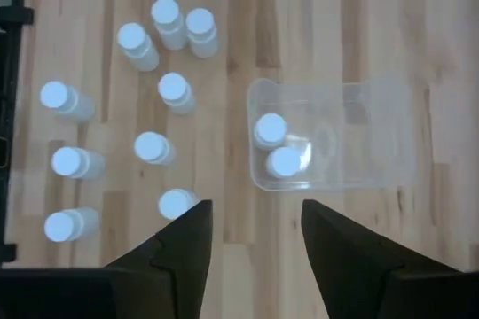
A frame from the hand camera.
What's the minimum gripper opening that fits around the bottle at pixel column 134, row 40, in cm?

3.7

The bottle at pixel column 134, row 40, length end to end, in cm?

7.3

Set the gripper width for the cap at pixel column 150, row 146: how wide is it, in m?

0.038

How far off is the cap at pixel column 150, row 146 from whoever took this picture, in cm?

35.5

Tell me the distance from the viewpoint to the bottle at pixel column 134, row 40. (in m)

0.369

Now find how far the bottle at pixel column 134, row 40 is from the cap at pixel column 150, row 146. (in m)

0.140

